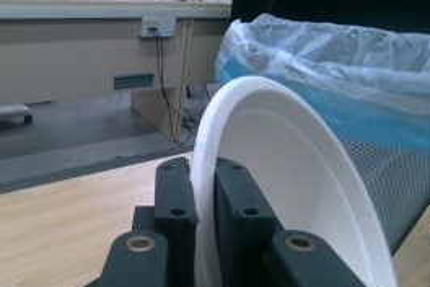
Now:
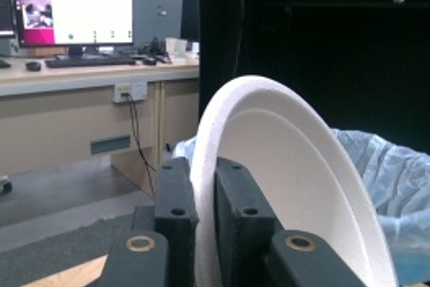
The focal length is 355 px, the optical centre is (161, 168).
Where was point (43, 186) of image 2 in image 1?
[62, 121]
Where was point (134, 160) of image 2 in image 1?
[155, 100]
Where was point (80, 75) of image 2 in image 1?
[108, 4]
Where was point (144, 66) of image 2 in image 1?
[173, 0]
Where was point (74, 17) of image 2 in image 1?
out of view
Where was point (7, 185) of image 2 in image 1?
[28, 116]
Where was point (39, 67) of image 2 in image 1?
out of view
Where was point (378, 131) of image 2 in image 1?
hidden
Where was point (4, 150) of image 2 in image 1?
[28, 77]
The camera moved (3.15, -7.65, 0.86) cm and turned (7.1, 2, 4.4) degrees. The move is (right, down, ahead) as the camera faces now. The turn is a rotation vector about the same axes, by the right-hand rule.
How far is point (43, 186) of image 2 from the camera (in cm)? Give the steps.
Same point in image 1: (62, 121)
Lens distortion: small
Without the rotation = (62, 121) rotated by (-7.1, -2, -4.4) degrees = (48, 173)
Parallax in y = 173 − 186 = -13 px
Pixels from centre = 173 − 168 = 5 px
Depth = (focal length × move down − pixels from centre × move ahead) ÷ parallax = (355 × (-7.65) − 5 × 0.86) ÷ (-13) = (-2715.75 − 4.3) ÷ (-13) = -2720.05 ÷ (-13) = 209.2 cm
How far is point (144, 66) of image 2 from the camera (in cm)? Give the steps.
Same point in image 1: (173, 0)
Lens distortion: small
Without the rotation = (173, 0) rotated by (-7.1, -2, -4.4) degrees = (150, 51)
Parallax in y = 51 − 66 = -15 px
Pixels from centre = 51 − 168 = -117 px
Depth = (focal length × move down − pixels from centre × move ahead) ÷ parallax = (355 × (-7.65) − (-117) × 0.86) ÷ (-15) = (-2715.75 − (-100.62)) ÷ (-15) = -2615.13 ÷ (-15) = 174.3 cm
